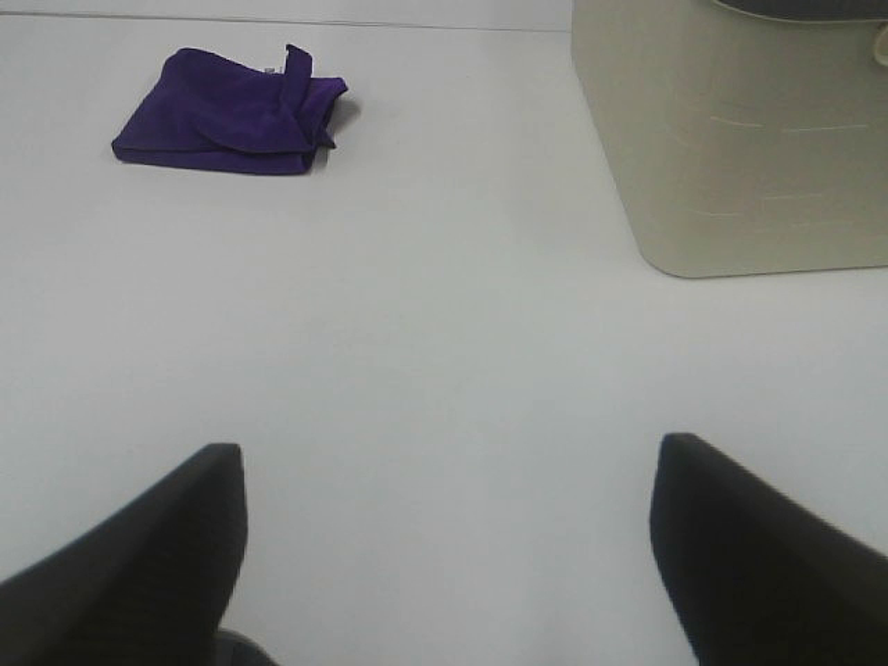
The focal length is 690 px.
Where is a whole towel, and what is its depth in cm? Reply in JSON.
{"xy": [217, 114], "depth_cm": 55.7}
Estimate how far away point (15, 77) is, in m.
0.61
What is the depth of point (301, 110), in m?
0.56
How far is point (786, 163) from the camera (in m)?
0.39
